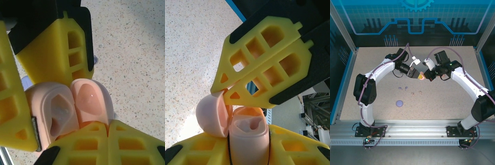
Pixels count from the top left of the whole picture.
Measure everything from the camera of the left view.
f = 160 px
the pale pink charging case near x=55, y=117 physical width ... 2.0 cm
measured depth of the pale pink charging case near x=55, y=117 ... 7.8 cm
